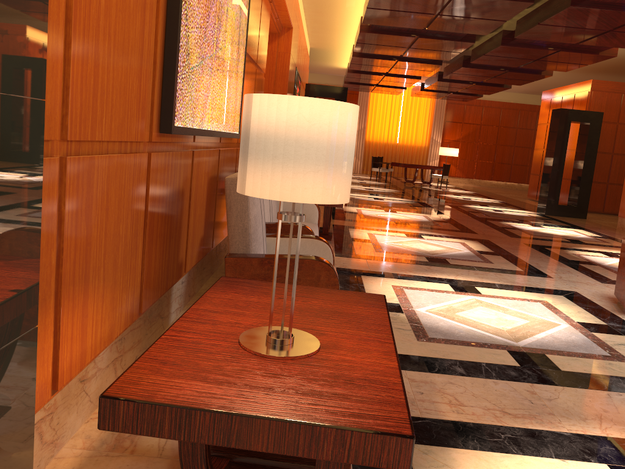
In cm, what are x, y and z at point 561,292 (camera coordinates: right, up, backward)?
(233, -74, -506)

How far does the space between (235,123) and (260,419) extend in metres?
3.27

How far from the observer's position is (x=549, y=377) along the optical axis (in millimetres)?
2987

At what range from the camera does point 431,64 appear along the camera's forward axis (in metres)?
13.0

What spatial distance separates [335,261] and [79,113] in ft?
12.9

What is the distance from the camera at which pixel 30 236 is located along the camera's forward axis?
1.37 metres

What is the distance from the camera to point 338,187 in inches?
58.7

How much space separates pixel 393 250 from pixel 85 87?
502cm

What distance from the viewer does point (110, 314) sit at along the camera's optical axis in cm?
213

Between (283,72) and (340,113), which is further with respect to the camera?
(283,72)

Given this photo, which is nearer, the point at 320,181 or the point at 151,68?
the point at 320,181

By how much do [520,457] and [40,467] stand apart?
5.78 feet

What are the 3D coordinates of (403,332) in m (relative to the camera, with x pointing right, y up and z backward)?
(0.59, -0.77, -3.50)

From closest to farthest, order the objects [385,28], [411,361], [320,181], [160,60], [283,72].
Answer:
1. [320,181]
2. [160,60]
3. [411,361]
4. [283,72]
5. [385,28]

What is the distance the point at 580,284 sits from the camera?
5.49m

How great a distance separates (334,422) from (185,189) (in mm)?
2133

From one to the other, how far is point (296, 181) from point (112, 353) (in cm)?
139

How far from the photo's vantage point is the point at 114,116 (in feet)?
6.46

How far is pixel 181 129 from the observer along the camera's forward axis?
267cm

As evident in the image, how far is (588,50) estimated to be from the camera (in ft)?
33.0

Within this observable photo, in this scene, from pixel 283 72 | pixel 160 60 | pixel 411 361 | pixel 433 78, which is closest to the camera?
pixel 160 60

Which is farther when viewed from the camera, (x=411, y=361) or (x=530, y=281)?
(x=530, y=281)

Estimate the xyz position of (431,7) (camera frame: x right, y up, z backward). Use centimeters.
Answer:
(174, 301, -790)
